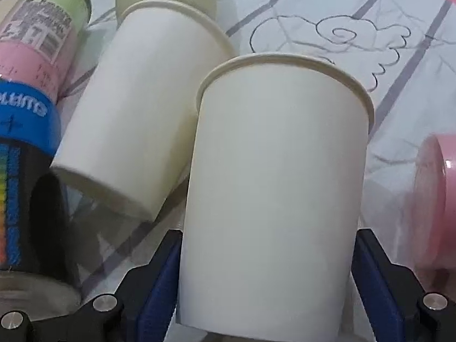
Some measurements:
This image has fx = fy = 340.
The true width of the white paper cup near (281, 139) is five centimetres.
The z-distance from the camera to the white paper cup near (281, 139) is nine centimetres.
